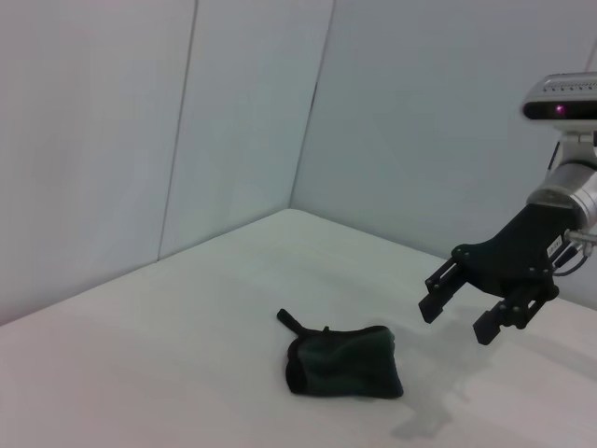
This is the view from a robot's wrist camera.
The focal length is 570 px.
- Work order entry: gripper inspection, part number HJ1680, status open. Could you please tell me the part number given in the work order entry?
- HJ1680
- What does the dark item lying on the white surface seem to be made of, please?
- It seems to be made of soft fabric.
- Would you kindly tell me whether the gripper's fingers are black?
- Yes, they are black.
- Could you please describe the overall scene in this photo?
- A dark, crumpled item with a short strap-like piece sticking out lies on a plain white surface, with pale panels standing behind it. At the right, a robot arm with a black two-fingered gripper reaches in over the surface, and a device with a small glowing pinkish light is mounted above it.
- need distance the lumpy wad @ (344,362) to point (146,104)
(Unit: inches) Round it.
- Point (146,104) lies at a distance from the lumpy wad @ (344,362) of about 13 inches.
- What is the depth value of the lumpy wad @ (344,362) in inches? Round it.
- The lumpy wad @ (344,362) sits 21 inches from the camera.
